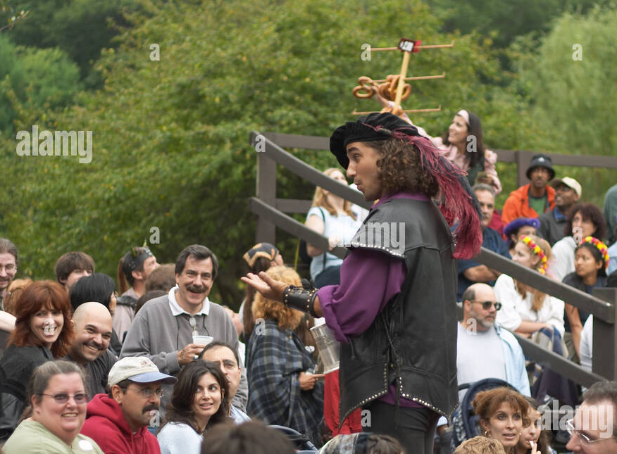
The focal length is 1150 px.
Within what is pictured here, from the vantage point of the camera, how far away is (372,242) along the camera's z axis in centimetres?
450

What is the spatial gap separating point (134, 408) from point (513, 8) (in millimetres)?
37624

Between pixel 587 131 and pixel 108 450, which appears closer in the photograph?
pixel 108 450

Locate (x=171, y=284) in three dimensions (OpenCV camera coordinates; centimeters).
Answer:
(-89, 38, 753)

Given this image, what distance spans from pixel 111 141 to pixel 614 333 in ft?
37.5

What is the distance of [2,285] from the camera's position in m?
6.83

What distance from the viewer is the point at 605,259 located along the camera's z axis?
8.66 meters

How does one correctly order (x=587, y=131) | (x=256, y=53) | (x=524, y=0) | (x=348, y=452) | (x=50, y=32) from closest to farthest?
(x=348, y=452)
(x=256, y=53)
(x=50, y=32)
(x=587, y=131)
(x=524, y=0)

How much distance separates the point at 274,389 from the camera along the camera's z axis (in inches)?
258

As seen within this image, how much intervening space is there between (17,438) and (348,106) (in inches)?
465

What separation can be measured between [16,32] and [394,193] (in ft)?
58.0

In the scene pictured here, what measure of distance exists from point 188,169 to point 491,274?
23.4 ft

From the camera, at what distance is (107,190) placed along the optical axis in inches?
615

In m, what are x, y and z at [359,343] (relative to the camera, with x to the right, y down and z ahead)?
(0.20, 0.47, 4.58)

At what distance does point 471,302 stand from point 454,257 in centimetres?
246

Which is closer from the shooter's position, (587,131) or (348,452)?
(348,452)

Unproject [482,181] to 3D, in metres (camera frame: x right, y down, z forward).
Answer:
(1.52, -0.40, 10.04)

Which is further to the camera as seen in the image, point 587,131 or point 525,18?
point 525,18

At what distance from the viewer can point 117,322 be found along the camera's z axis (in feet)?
24.9

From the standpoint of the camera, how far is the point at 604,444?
4.04 meters

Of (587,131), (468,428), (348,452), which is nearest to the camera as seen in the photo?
(348,452)

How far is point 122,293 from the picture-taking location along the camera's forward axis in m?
8.48

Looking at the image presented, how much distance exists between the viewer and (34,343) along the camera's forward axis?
555cm
